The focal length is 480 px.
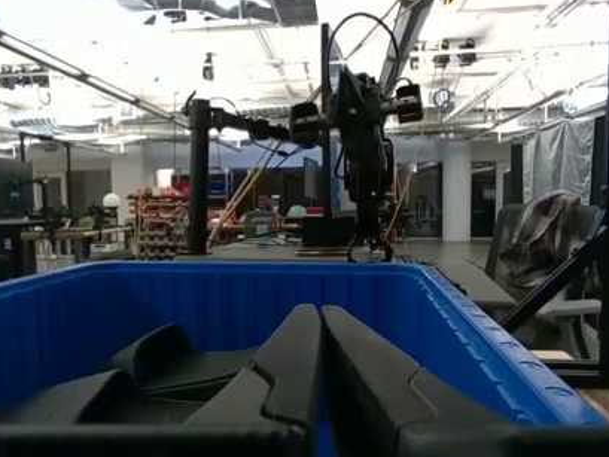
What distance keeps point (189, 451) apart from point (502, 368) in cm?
24.9

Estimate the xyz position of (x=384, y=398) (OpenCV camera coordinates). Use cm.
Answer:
(1.1, 2.3, 6.5)

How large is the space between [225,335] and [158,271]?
0.136m

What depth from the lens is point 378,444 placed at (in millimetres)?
66

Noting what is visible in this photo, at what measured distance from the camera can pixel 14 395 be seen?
504 mm

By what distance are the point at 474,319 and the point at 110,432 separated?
1.078ft

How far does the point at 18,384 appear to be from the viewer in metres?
0.512

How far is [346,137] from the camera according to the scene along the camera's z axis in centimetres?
73.9

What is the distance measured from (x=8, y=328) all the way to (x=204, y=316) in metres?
0.255

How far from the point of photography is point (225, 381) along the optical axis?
50.3cm

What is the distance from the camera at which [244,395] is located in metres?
0.064

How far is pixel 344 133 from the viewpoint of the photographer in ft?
2.416

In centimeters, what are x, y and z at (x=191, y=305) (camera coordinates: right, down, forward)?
(-16.5, 11.2, 68.9)

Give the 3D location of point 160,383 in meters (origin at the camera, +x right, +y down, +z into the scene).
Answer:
(-0.155, 0.166, 0.504)

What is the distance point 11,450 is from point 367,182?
28.84 inches

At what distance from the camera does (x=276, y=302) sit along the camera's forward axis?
2.216ft

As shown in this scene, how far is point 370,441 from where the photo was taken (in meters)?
0.070
